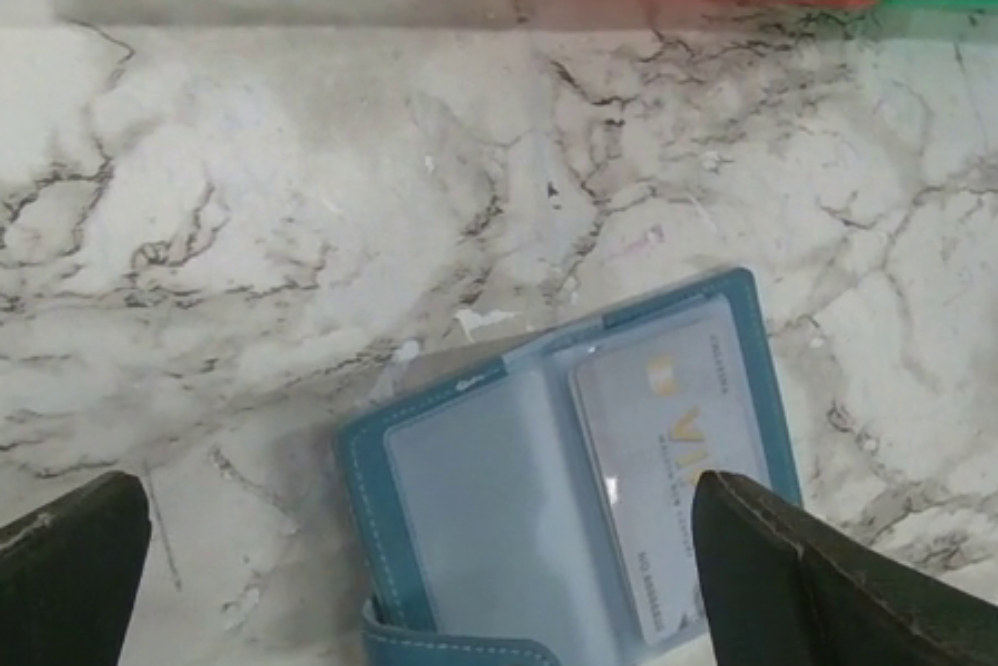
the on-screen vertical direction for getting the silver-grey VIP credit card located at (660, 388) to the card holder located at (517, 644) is down
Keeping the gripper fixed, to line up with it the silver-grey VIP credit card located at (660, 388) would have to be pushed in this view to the left.
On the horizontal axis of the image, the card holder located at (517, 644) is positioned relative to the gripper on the right.
